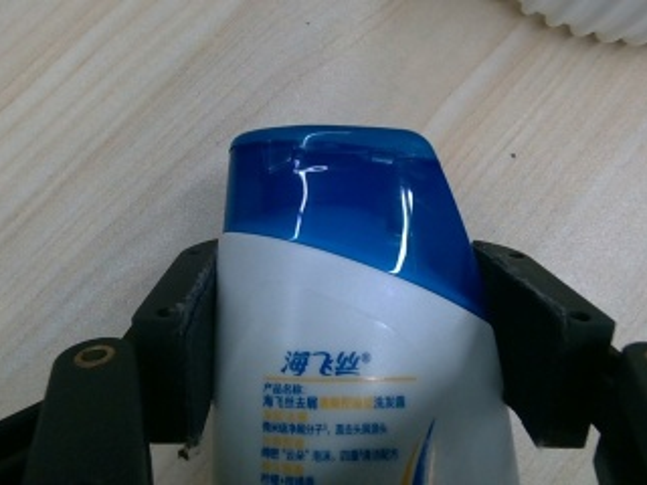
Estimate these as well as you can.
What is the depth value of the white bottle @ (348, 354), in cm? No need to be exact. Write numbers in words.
Seven centimetres

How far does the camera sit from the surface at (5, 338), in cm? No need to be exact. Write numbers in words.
Eleven centimetres

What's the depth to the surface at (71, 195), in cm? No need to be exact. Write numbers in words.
Eleven centimetres

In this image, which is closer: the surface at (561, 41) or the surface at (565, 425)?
The surface at (565, 425)

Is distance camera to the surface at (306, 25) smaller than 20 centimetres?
Yes

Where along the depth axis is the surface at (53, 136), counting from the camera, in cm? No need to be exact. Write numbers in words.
Eleven centimetres

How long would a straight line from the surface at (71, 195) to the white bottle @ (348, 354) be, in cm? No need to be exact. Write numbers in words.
Nine centimetres

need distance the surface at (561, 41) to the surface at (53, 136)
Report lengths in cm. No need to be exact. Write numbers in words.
Fourteen centimetres

